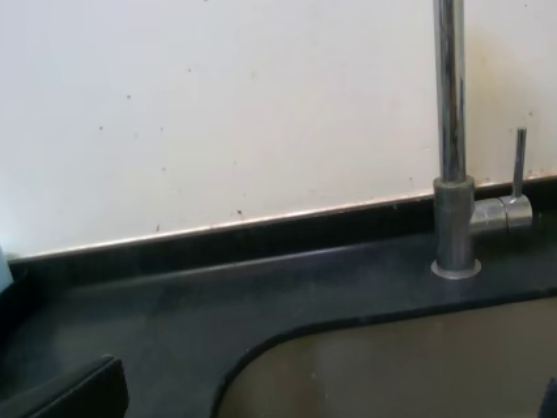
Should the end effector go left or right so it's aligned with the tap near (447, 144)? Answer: right
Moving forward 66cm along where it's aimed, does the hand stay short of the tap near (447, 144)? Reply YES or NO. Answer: NO
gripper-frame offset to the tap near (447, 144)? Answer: right by 9.7cm, then down by 3.0cm, then forward by 30.9cm
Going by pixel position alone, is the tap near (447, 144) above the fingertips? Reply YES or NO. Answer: YES
